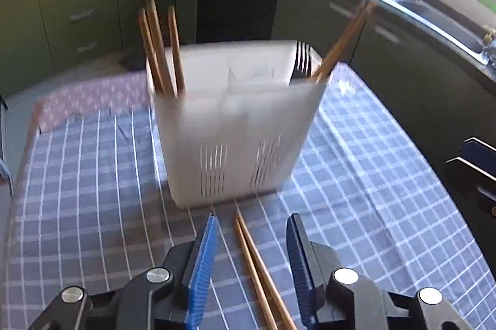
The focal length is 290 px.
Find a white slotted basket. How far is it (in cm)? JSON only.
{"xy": [233, 135], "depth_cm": 23.1}
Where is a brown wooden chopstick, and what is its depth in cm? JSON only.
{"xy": [290, 324], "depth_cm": 22.8}
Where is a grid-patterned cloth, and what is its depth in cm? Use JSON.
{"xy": [94, 214], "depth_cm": 27.9}
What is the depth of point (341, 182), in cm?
35.2
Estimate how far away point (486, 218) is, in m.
0.673
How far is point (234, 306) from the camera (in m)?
0.239
